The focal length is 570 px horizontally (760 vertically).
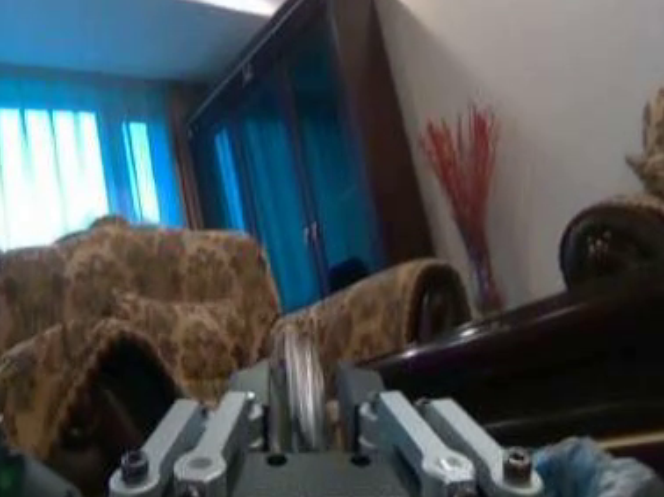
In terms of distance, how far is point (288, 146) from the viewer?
11.010 feet

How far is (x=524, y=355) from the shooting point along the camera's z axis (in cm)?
58.8

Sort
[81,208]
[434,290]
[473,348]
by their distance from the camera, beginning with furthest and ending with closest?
[81,208] > [434,290] > [473,348]

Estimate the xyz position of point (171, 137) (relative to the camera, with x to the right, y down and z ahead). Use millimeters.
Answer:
(-1184, -612, 4070)

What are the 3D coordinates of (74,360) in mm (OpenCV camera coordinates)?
(-399, 131, 856)

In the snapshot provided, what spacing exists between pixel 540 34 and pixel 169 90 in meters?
2.624

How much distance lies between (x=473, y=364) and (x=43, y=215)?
3442 millimetres

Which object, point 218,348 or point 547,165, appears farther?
point 547,165

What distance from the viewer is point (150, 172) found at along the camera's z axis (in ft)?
13.027

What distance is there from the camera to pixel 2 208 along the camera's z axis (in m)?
3.270

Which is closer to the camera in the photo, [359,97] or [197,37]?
[359,97]

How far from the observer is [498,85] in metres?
2.831

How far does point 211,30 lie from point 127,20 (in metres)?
0.582

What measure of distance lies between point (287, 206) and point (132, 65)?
1393 millimetres

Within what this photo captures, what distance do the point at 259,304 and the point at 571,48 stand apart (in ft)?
5.455

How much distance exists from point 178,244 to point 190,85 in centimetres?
266.0

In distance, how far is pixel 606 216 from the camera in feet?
5.369

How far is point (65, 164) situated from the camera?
359.7 cm

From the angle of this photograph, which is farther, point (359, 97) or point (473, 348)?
point (359, 97)

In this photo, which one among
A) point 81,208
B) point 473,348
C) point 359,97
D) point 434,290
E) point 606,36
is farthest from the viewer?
point 81,208

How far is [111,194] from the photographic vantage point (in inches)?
148.13

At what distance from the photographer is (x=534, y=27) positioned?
105.54 inches

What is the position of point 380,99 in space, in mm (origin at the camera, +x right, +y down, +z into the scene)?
(258, -617, 3129)
